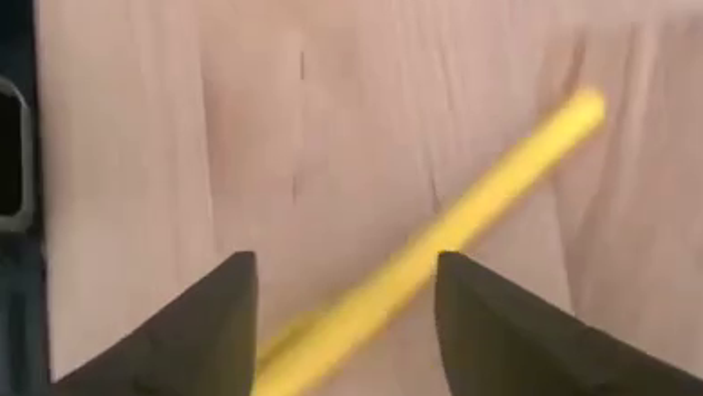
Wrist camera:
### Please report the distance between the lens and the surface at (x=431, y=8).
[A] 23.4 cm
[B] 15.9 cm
[B] 15.9 cm

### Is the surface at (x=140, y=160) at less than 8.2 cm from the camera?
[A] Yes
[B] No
[B] No

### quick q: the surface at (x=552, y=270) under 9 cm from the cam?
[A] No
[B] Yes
[A] No

